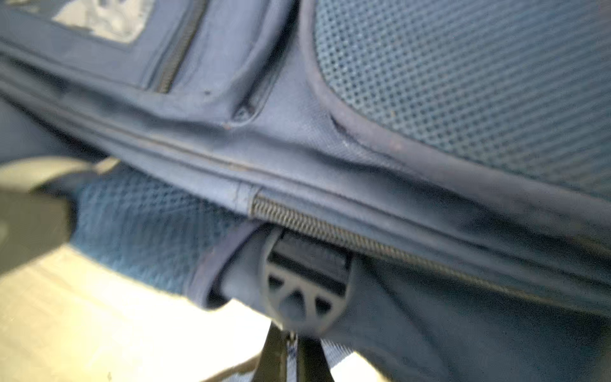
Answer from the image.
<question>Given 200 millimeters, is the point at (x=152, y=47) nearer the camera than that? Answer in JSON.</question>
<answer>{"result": true}</answer>
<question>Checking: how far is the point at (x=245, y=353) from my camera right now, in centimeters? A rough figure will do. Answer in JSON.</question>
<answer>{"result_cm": 13}</answer>
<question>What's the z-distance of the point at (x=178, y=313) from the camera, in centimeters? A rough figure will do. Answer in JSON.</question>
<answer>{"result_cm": 15}</answer>
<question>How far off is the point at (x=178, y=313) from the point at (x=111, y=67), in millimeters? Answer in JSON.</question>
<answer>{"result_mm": 140}</answer>
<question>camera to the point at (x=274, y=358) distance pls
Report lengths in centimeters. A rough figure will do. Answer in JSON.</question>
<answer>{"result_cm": 6}</answer>
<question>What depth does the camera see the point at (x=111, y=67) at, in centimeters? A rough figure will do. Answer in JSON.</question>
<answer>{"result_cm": 7}</answer>
